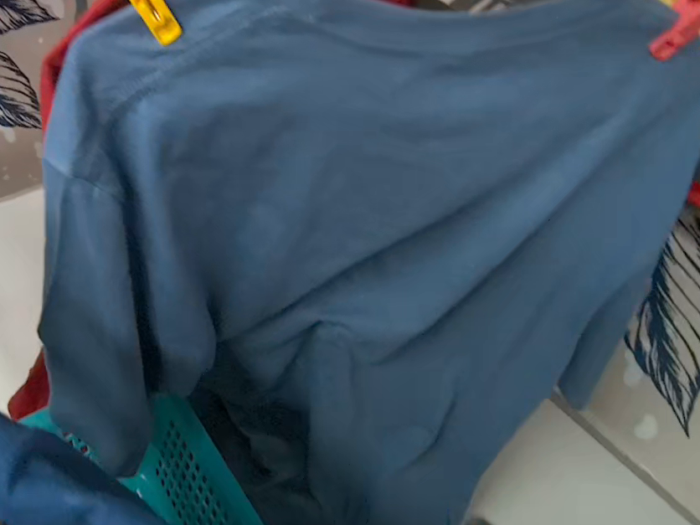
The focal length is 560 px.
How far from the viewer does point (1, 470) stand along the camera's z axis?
0.173 m

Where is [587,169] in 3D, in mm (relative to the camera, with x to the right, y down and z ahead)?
(142, -56, 391)

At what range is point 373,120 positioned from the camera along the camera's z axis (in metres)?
0.326

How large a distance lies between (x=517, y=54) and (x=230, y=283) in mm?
222

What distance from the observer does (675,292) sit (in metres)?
0.653

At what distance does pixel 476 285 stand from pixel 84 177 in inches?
11.10

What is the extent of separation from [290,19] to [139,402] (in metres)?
0.246

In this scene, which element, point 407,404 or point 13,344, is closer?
point 407,404

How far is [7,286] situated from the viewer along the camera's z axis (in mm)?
624

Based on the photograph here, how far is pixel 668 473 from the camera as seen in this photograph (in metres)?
0.710

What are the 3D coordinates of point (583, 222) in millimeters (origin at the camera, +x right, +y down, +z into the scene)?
(149, -27, 419)

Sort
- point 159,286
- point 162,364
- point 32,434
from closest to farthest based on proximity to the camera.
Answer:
point 32,434 → point 159,286 → point 162,364

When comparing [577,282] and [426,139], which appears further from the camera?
[577,282]

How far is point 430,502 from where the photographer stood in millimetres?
540

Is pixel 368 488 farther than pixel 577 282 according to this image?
Yes

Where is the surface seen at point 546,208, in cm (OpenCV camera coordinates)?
(12.1, -3.5, 40.2)

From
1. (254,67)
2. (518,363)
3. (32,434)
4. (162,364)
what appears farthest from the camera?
(518,363)

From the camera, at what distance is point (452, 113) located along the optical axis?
1.115 ft

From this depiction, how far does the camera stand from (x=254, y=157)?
0.319 m

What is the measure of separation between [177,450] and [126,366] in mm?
158

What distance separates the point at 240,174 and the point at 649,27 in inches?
9.41

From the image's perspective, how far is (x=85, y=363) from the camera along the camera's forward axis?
1.118 feet

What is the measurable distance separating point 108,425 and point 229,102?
0.734ft
